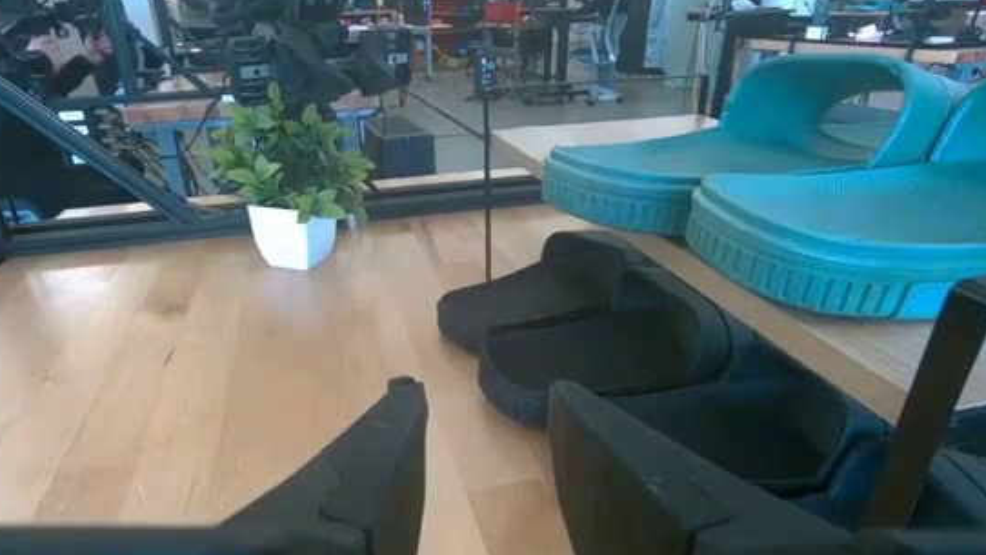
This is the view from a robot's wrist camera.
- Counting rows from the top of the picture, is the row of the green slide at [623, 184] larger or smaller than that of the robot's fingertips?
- The row number is smaller for the green slide at [623, 184].
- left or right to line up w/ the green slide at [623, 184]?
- For the green slide at [623, 184], it's right.
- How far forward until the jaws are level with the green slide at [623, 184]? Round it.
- The green slide at [623, 184] is 6in ahead.
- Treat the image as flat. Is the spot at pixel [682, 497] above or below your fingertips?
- In the image, the spot at pixel [682, 497] is below the fingertips.
